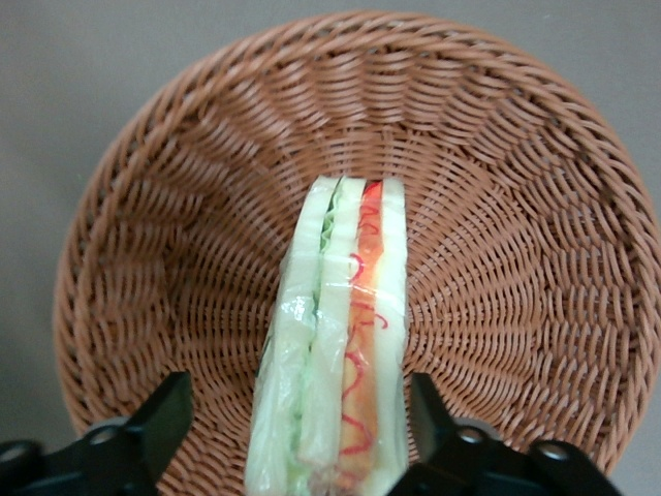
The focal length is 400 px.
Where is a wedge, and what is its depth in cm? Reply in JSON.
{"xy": [300, 434], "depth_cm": 12.2}
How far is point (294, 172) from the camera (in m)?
0.222
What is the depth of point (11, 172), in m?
0.219
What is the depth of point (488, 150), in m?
0.216
